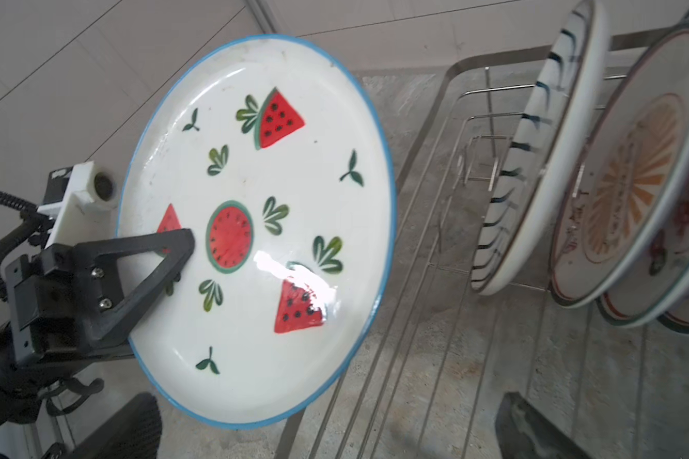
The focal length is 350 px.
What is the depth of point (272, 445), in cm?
33.7
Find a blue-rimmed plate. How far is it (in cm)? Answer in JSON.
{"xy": [262, 161], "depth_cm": 20.9}
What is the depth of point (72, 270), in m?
0.225
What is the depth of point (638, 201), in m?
0.215
